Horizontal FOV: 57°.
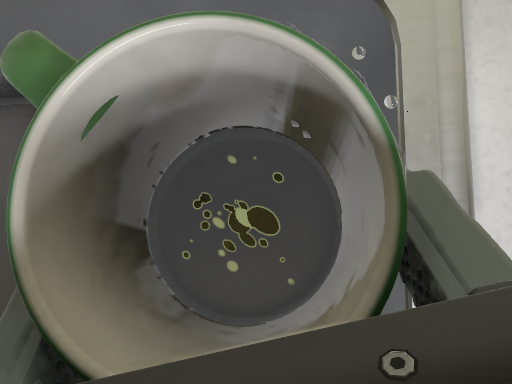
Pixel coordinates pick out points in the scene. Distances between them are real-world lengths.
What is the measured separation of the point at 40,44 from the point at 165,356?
0.257ft

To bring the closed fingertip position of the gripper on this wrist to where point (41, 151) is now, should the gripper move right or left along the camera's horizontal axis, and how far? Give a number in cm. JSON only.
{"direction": "left", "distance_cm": 3.7}

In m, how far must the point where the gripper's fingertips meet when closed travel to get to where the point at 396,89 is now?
0.167

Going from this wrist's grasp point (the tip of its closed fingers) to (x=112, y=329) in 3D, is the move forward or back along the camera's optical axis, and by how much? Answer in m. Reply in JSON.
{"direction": "back", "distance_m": 0.045}

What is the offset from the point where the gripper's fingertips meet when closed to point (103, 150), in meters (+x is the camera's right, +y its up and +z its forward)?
(-0.032, 0.012, -0.030)

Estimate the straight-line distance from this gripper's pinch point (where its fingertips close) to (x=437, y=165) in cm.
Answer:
16.1

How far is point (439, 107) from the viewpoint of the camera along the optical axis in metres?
0.271

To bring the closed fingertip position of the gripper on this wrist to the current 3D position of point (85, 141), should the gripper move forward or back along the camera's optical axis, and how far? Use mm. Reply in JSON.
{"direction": "back", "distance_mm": 40}

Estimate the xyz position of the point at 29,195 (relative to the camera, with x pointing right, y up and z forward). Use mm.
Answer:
(-47, -1, 97)

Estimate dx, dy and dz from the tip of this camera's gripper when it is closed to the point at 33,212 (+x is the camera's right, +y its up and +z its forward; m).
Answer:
(-0.039, -0.003, -0.054)

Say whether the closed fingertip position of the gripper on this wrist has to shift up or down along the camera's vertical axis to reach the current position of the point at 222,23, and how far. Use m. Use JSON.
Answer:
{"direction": "up", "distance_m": 0.035}

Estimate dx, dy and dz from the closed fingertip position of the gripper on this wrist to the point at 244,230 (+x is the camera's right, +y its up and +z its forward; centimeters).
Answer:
(0.4, -1.2, 1.1)

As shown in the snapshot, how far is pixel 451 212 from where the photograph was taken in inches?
3.97

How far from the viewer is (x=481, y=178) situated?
0.267 metres

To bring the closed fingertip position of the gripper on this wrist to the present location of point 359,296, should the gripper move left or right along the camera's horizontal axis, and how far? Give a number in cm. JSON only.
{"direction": "right", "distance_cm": 2.8}

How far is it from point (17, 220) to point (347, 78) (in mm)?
71

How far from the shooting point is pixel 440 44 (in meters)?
0.275

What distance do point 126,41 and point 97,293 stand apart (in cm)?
6.0

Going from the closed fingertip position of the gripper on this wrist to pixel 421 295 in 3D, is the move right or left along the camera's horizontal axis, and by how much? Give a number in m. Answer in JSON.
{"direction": "right", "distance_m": 0.042}

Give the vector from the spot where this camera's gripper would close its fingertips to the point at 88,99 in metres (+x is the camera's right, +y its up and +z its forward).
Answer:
(-0.029, 0.022, -0.049)
